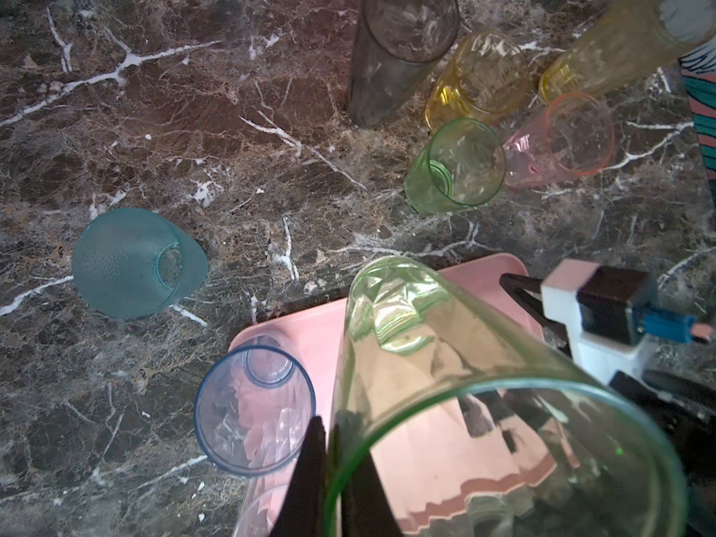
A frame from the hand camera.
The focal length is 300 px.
pixel column 664, row 327 depth (from camera) - 17.4 centimeters
pixel column 347, row 508 range from camera - 6.5 centimeters
pixel column 218, row 432 range from camera - 20.9 centimeters
measured distance pixel column 311, row 152 to pixel column 218, row 432 - 28.9 centimeters
sensor-to-pixel column 307, row 281 distance - 35.8 centimeters
pixel column 311, row 152 depth estimate - 36.2 centimeters
